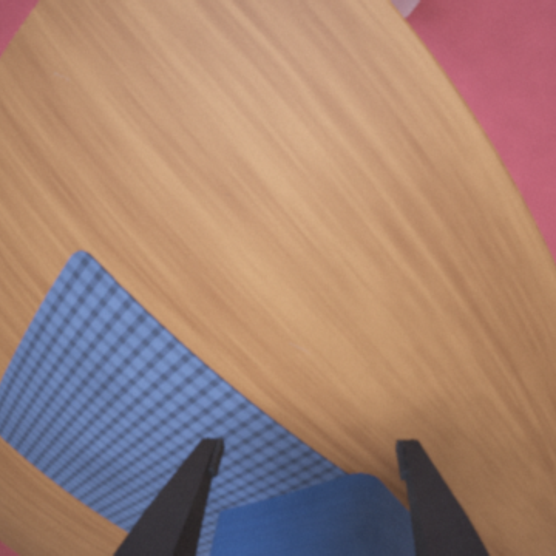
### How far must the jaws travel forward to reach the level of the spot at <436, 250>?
Around 2.3 inches.

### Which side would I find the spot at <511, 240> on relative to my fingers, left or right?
Right.

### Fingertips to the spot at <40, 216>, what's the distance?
Around 7.3 inches.

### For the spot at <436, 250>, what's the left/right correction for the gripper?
Right by 2.4 inches.

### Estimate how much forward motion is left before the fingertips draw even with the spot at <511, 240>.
Around 2.3 inches.

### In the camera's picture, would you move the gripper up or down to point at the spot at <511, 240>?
Up.

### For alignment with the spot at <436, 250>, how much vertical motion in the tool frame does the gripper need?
Up by 2.6 inches.

